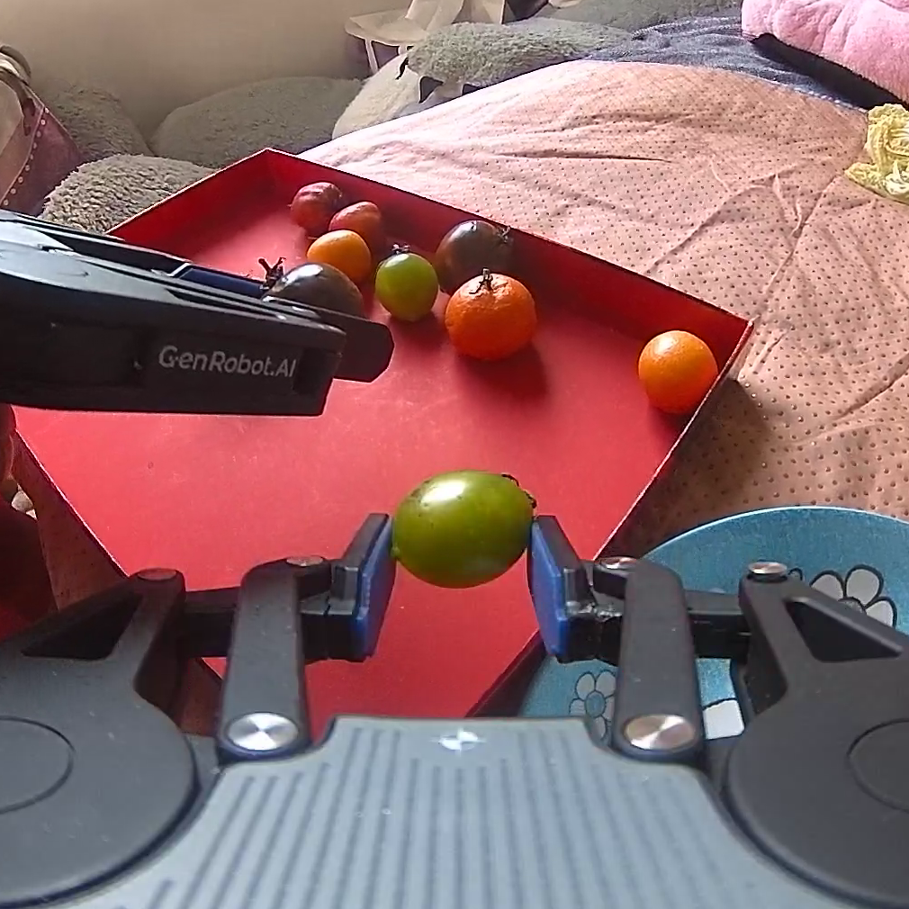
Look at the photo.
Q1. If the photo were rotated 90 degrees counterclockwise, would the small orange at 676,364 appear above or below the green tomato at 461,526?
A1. Above.

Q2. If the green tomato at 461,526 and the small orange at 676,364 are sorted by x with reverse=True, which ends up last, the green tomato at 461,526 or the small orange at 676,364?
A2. The green tomato.

